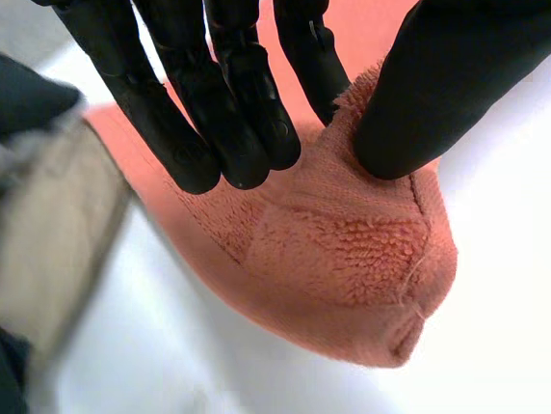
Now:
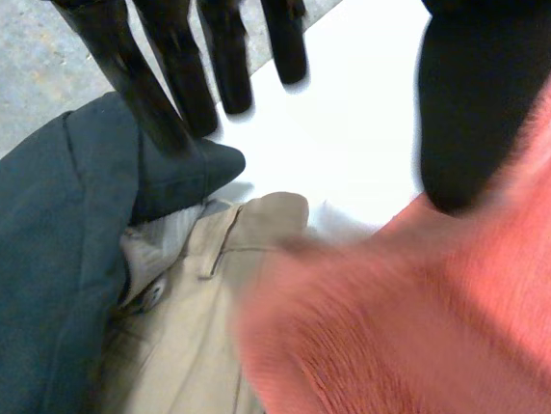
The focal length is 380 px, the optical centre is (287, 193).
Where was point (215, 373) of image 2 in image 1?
[66, 218]
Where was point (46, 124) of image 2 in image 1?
out of view
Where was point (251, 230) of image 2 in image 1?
[88, 135]
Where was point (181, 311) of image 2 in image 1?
[36, 190]
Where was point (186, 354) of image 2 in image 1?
[43, 212]
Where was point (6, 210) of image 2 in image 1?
out of view
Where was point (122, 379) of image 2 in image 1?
out of view
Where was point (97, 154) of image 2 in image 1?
out of view
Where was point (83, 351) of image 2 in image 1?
out of view
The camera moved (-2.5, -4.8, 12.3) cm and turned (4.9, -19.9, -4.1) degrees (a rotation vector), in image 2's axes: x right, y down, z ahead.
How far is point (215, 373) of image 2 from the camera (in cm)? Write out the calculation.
Match in image 1: (66, 218)
Lens distortion: small
Corrected for the turn = (66, 218) rotated by (-4.9, 19.9, 4.1) degrees = (215, 236)
Disparity in y = 236 − 373 = -137 px
Pixels from centre = 236 − 193 = 43 px
Depth = (focal length × move down − pixels from centre × move ahead) / disparity = (380 × (-4.8) − 43 × 12.3) / (-137) = (-1824 − 528.9) / (-137) = -2352.9 / (-137) = 17.2 cm
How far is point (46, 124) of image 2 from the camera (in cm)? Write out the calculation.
Match in image 1: out of view, so can't triangulate
Estimated depth ≈ 24.7 cm
